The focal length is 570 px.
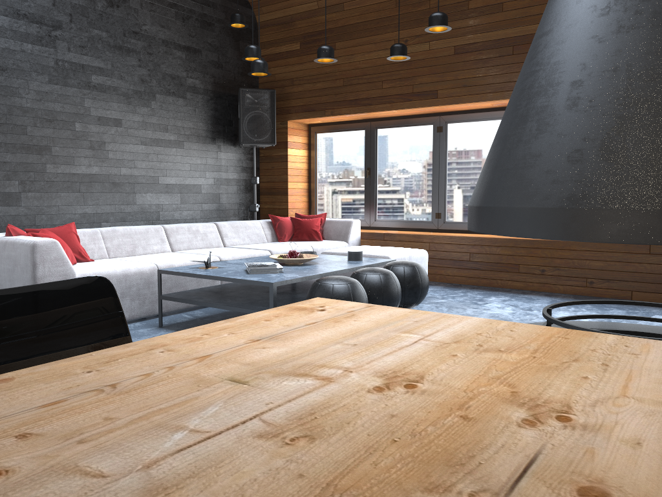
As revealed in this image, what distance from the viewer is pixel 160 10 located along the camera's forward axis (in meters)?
6.42

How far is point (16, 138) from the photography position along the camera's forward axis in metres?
5.21

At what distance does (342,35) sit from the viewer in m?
6.98

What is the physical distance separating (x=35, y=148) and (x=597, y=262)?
5431mm

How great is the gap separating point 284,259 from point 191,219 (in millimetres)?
2898

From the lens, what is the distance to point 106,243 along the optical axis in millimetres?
4945

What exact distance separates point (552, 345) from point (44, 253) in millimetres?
3612

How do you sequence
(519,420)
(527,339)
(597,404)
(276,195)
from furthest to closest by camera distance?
(276,195) → (527,339) → (597,404) → (519,420)

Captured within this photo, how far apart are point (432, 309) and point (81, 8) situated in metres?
4.47

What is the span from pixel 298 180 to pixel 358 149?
36.5 inches

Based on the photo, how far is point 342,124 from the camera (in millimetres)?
7603

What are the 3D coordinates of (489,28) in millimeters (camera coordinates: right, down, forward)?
(1646, -2263, 5944)

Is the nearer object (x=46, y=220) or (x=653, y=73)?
(x=653, y=73)

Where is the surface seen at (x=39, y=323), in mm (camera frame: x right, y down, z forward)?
(-490, 127, 963)

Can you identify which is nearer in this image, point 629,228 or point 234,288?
point 629,228

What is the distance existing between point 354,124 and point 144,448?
7.18m

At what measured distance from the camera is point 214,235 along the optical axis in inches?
235

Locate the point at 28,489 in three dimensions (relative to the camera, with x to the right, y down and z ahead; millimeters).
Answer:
(-256, 205, 485)

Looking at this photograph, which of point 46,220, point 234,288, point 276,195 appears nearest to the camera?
point 234,288

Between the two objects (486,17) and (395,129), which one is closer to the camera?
(486,17)

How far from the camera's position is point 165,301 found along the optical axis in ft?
15.1

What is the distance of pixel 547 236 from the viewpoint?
1587 mm

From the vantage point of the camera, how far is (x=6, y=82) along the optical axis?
512cm
